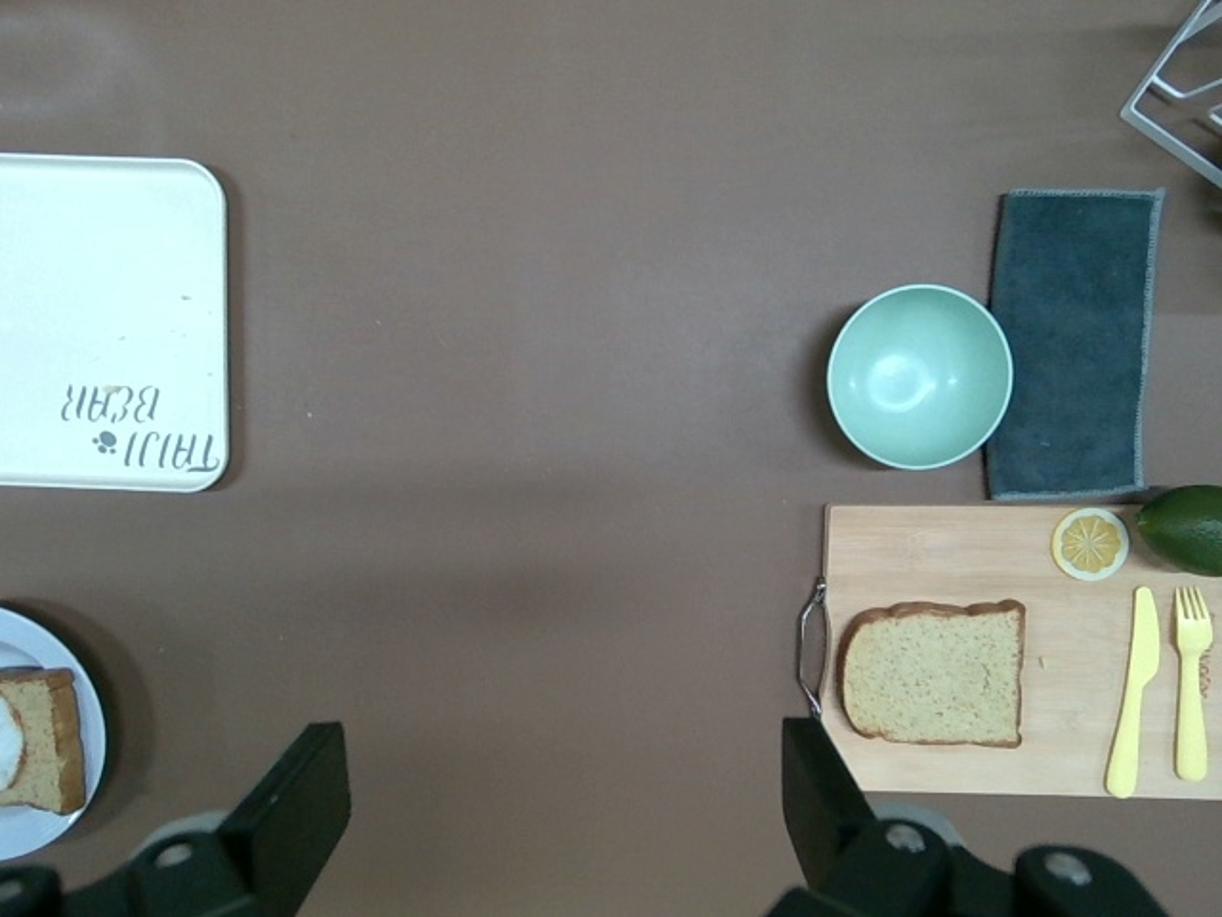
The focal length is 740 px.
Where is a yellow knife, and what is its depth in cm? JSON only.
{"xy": [1142, 650], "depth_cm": 58.7}
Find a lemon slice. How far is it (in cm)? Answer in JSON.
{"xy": [1093, 535], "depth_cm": 57.8}
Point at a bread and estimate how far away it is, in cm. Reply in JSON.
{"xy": [930, 673], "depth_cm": 57.2}
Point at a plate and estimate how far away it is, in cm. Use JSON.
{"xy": [27, 644], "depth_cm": 59.7}
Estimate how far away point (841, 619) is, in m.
0.59
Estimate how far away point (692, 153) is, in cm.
57.6
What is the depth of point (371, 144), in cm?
58.5
